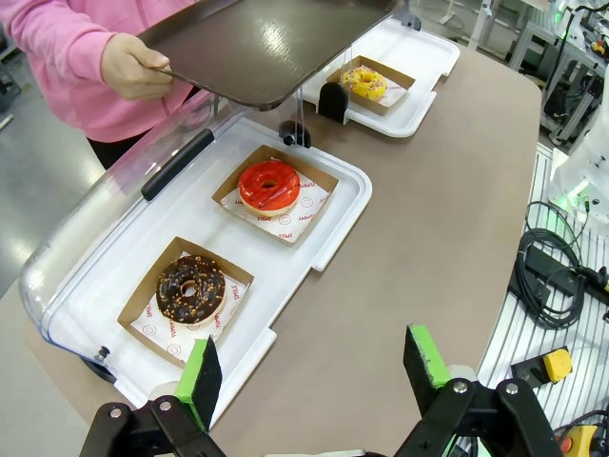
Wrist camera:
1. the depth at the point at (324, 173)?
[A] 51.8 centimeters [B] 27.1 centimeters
[A]
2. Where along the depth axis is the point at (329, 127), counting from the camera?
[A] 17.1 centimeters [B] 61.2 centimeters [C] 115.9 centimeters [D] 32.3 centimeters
[B]
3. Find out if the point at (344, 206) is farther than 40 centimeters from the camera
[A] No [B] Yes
[B]
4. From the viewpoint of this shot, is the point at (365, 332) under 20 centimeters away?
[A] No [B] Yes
[A]
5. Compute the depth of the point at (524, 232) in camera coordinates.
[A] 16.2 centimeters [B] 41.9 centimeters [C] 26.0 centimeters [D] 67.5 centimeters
[D]
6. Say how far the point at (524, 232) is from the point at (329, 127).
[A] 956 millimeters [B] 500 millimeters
[B]
